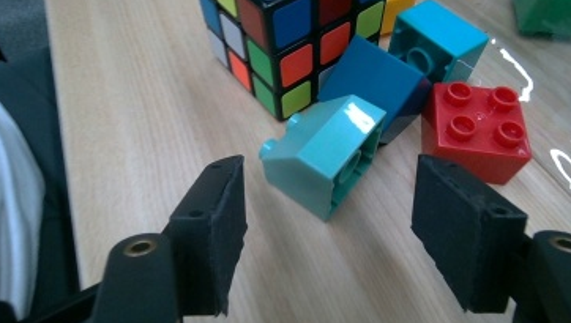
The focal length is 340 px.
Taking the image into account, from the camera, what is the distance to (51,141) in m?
0.232

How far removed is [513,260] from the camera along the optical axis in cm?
6.4

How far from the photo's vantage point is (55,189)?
212 mm

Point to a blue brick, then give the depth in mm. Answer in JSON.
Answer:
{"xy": [373, 77], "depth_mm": 125}

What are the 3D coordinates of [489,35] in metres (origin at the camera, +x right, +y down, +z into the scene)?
(0.106, -0.066, 0.171)

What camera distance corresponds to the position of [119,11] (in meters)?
0.198

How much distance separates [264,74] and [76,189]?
3.36 inches

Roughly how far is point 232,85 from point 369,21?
6.8cm

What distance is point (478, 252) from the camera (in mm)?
66

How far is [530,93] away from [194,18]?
174 mm

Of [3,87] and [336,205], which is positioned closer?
[336,205]

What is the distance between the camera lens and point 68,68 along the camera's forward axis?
174mm

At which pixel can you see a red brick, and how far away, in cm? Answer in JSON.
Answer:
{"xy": [478, 128], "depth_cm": 11.9}

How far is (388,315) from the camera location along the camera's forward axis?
10.6cm

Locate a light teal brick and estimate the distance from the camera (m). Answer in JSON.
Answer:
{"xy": [325, 156], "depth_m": 0.102}

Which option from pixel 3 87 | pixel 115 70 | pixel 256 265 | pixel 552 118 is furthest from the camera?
pixel 3 87

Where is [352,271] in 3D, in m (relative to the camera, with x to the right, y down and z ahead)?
(0.022, 0.037, 0.114)

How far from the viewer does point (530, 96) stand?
0.488 ft

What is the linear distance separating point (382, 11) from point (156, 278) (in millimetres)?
126

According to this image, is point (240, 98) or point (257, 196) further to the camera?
point (240, 98)
